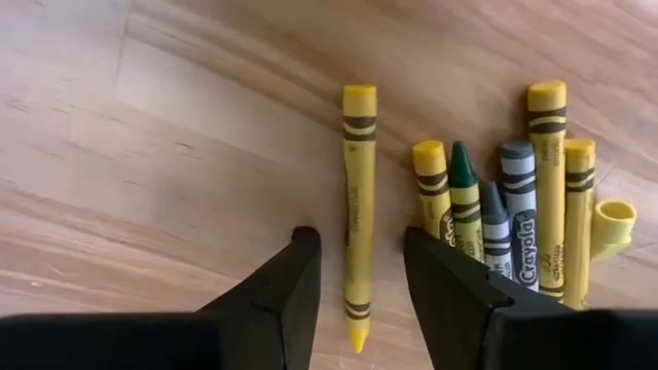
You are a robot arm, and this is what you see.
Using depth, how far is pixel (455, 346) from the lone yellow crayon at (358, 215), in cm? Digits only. 4.3
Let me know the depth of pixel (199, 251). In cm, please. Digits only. 10.5
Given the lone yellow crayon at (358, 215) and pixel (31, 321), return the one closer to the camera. pixel (31, 321)
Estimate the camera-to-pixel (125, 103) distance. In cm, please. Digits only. 8.6
